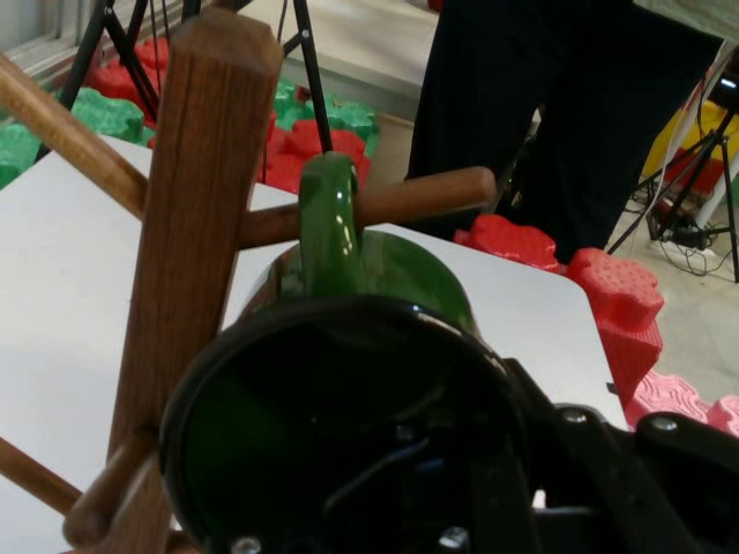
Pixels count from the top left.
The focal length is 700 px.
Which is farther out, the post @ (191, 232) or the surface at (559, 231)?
The surface at (559, 231).
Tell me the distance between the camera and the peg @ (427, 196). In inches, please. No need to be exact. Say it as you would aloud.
Six inches.
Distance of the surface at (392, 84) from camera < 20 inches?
Nope.
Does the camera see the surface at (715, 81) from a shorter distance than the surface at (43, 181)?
Nope.
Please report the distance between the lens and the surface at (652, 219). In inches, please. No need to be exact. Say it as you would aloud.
Ninety-seven inches.
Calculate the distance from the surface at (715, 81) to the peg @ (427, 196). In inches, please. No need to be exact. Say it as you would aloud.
One hundred fourteen inches.
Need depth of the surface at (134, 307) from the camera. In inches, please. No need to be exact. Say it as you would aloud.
Seven inches.
